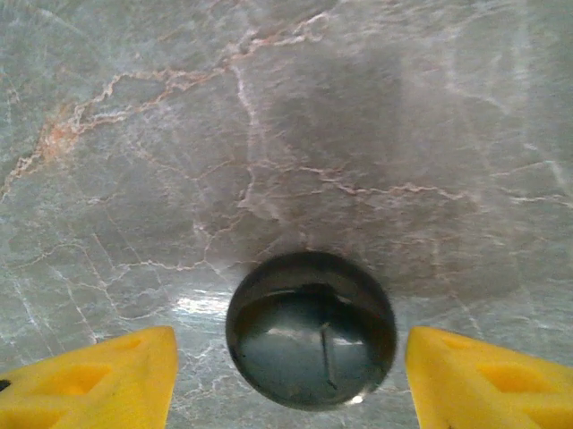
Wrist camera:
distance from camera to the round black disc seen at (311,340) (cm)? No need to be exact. 9 centimetres
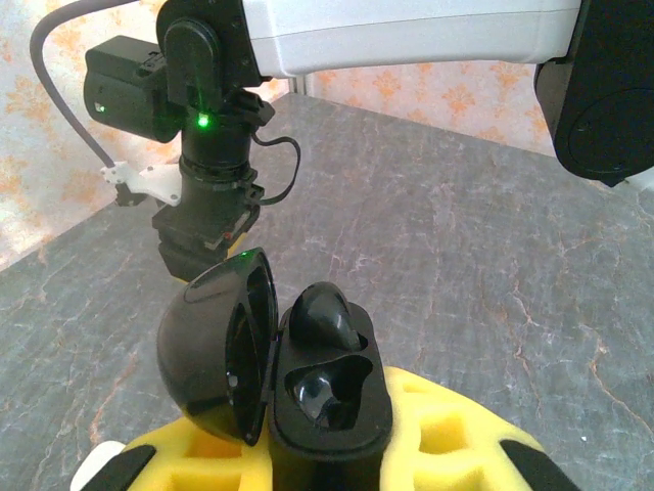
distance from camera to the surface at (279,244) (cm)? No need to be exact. 50 centimetres
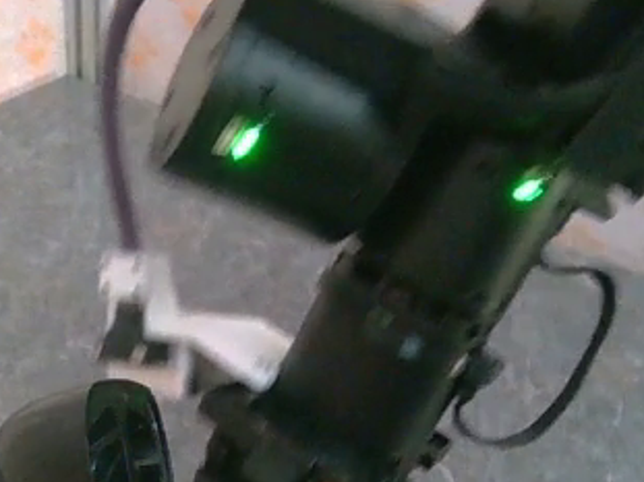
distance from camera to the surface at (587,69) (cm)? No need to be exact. 22 centimetres
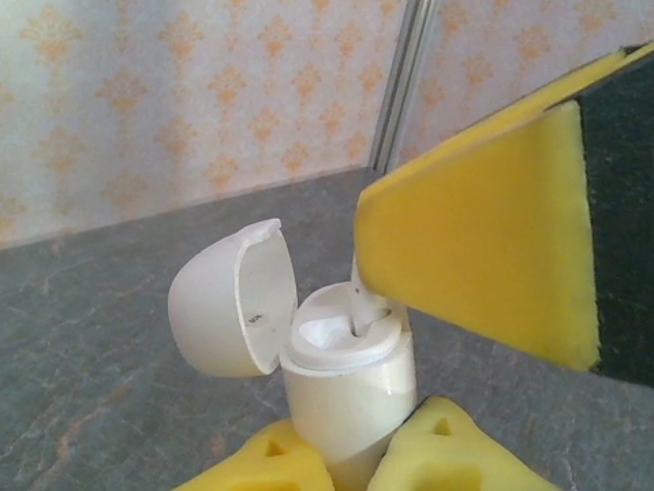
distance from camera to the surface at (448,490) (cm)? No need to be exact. 7 centimetres
